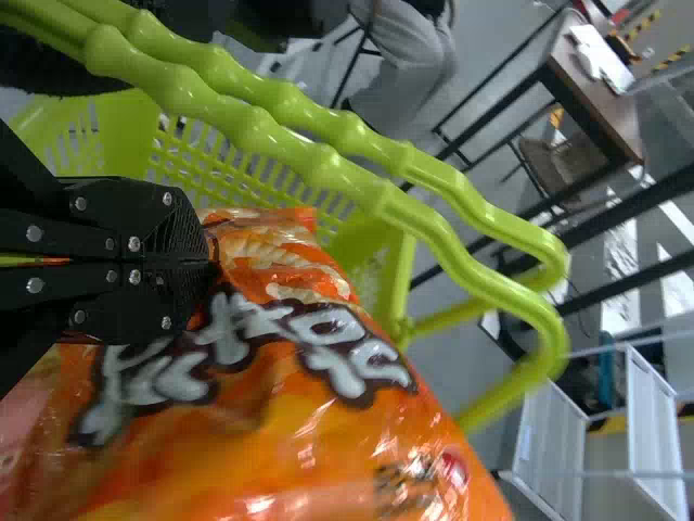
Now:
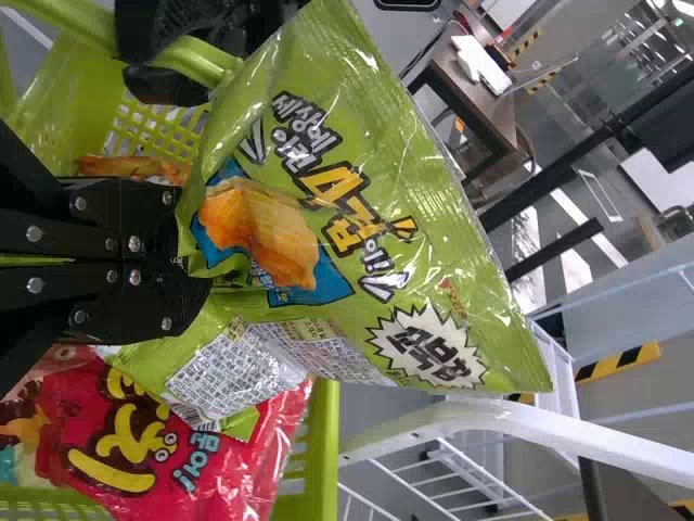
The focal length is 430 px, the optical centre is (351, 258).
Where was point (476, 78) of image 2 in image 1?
[597, 75]
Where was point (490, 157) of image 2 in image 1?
[606, 166]
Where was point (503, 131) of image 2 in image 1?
[624, 137]
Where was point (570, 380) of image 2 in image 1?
[671, 418]
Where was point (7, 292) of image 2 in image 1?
on the gripper
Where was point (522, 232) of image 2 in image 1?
[616, 241]
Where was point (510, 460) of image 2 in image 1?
[588, 493]
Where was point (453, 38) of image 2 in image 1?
[572, 29]
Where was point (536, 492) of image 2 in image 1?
out of view
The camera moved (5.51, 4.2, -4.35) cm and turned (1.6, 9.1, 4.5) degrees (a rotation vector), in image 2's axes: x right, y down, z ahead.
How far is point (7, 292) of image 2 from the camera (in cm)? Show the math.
Same point in image 1: it moves with the camera, so can't triangulate
Estimated depth ~ 8.8 cm
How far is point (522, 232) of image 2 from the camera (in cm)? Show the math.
Same point in image 1: (616, 241)
Lens distortion: small
With the camera's turn undone = (616, 241) rotated by (-1.6, -9.1, -4.5) degrees = (528, 237)
Shift in x = 528 - 522 = 6 px, too small to triangulate
Estimated depth ~ 367.5 cm
